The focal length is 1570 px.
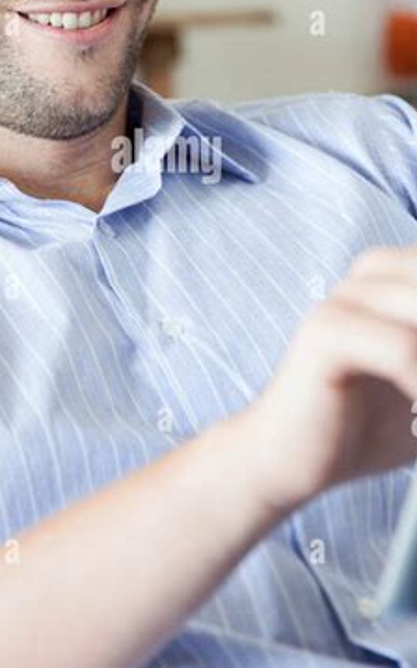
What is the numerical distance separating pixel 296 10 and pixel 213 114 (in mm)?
1908

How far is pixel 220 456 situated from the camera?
590 millimetres

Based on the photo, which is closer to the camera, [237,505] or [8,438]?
[237,505]

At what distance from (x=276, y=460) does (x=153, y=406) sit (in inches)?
11.0

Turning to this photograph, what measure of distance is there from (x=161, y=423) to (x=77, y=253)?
12cm

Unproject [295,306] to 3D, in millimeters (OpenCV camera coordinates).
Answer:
(50, -16, 906)

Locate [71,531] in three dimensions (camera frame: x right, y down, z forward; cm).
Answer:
(-5, 8, 63)

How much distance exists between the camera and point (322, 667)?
2.47 feet

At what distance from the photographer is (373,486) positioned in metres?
0.83

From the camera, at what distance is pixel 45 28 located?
3.12ft

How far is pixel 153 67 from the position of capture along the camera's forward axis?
2.48 m

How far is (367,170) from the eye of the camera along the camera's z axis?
3.36 ft

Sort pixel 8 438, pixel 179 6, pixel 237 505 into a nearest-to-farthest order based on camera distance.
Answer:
pixel 237 505 → pixel 8 438 → pixel 179 6

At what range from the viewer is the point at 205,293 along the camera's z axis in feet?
2.94

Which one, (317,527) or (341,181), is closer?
(317,527)

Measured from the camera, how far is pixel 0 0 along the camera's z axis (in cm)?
95

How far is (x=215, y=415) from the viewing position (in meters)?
0.84

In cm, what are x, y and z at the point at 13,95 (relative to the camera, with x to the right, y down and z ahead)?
(-12, -15, 97)

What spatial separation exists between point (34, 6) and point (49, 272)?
0.18 metres

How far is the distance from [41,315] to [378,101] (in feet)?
1.17

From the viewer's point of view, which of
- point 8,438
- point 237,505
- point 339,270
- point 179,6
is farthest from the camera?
point 179,6

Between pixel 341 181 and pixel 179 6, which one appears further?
pixel 179 6

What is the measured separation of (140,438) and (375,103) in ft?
1.25
